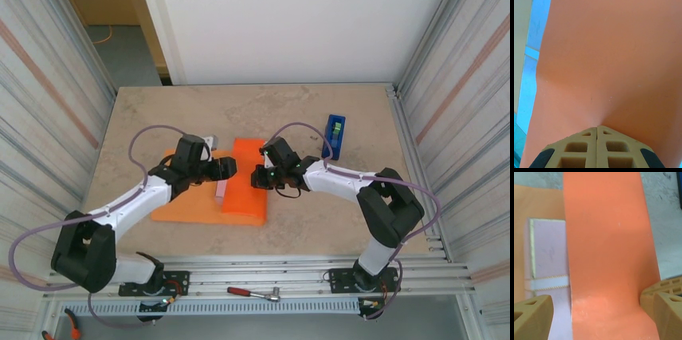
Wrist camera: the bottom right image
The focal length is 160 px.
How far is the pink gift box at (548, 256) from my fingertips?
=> The pink gift box at (548, 256) is located 65 millimeters from the end effector's fingertips.
